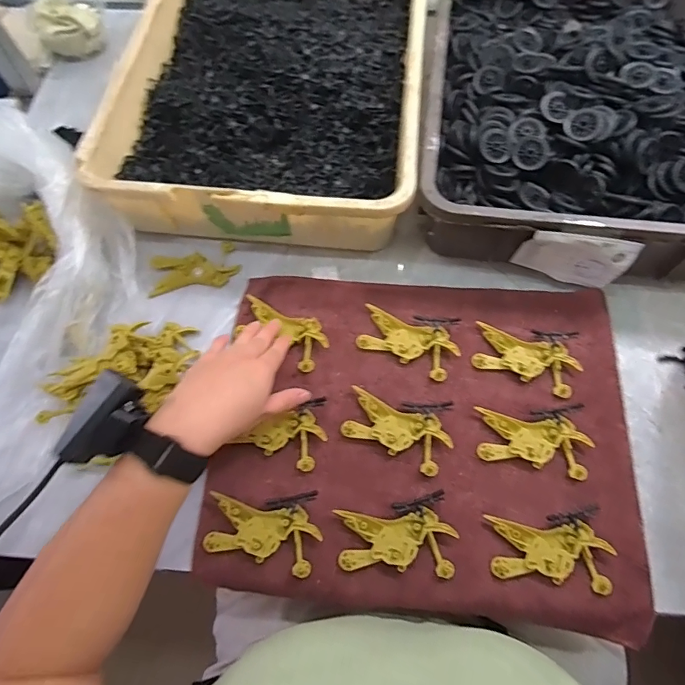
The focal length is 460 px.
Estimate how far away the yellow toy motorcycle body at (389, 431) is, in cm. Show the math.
Edge pixels: (356, 398), (453, 445)
Real span ≈ 10.6 cm
Span in pixels = sqrt((453 - 356)^2 + (445 - 398)^2) = 108 px
Distance from the camera = focal length * real span / span in pixels = 460 * 10.6 / 108 = 45.1 cm
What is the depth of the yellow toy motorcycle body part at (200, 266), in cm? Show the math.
Edge pixels: (153, 287), (240, 268)
Real span ≈ 10.3 cm
Span in pixels = sqrt((240 - 153)^2 + (287 - 268)^2) = 89 px
Distance from the camera = focal length * real span / span in pixels = 460 * 10.3 / 89 = 53.2 cm
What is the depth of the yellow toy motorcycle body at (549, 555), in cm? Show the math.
Edge pixels: (494, 529), (615, 550)
Real span ≈ 10.9 cm
Span in pixels = sqrt((615 - 494)^2 + (550 - 529)^2) = 123 px
Distance from the camera = focal length * real span / span in pixels = 460 * 10.9 / 123 = 40.8 cm
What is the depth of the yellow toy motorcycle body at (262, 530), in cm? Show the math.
Edge pixels: (218, 508), (323, 537)
Real span ≈ 9.8 cm
Span in pixels = sqrt((323 - 218)^2 + (537 - 508)^2) = 109 px
Distance from the camera = focal length * real span / span in pixels = 460 * 9.8 / 109 = 41.4 cm
